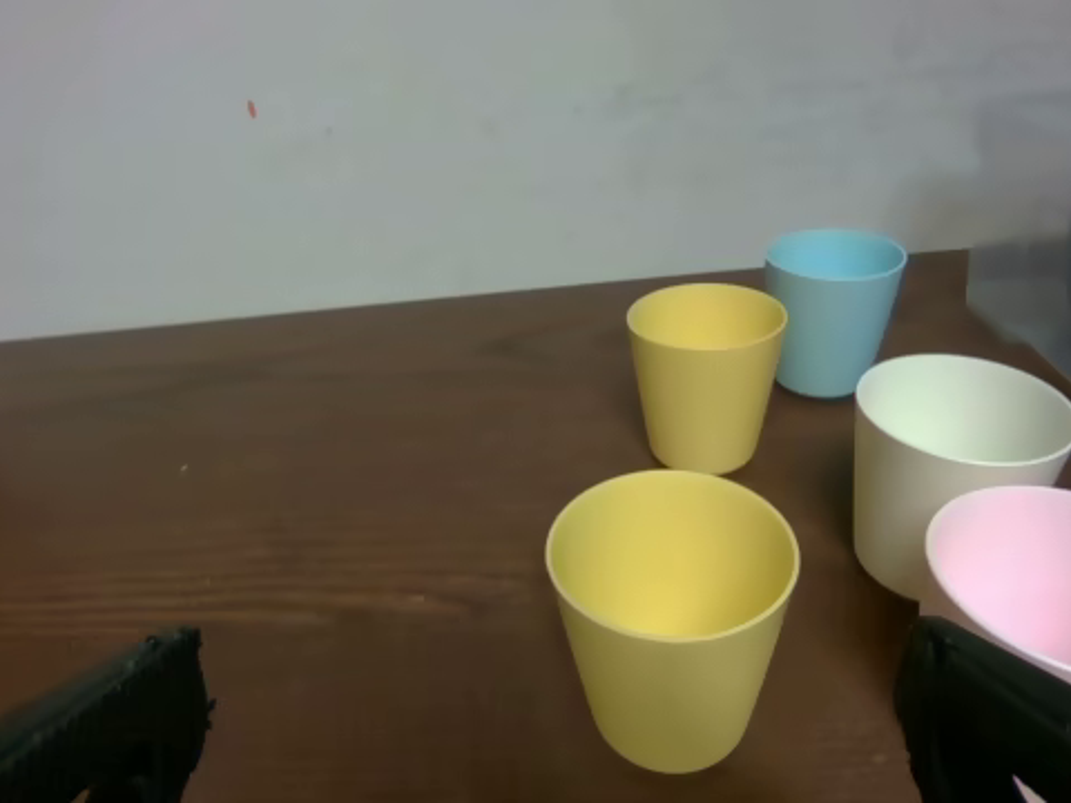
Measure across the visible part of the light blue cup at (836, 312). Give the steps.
Real span ≈ 9.8 cm
Edges: (836, 230), (836, 395)
Apparent span = 395 - 230 = 165 px
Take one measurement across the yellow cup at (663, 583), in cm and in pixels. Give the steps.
Real span ≈ 9.7 cm
Edges: (612, 745), (699, 474)
Apparent span = √((699 - 612)² + (745 - 474)²) = 285 px
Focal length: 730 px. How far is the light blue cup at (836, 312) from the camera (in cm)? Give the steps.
Depth = focal length · real span / apparent span = 730 · 9.8 / 165 = 43.4 cm
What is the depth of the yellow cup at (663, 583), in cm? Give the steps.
Depth = focal length · real span / apparent span = 730 · 9.7 / 285 = 24.8 cm
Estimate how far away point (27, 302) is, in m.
0.604
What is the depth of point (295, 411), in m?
0.475
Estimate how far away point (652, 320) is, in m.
0.379
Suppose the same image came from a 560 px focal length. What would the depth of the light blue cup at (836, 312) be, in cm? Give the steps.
Depth = focal length · real span / apparent span = 560 · 9.8 / 165 = 33.3 cm
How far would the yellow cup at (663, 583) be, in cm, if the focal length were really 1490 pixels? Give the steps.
Depth = focal length · real span / apparent span = 1490 · 9.7 / 285 = 50.7 cm
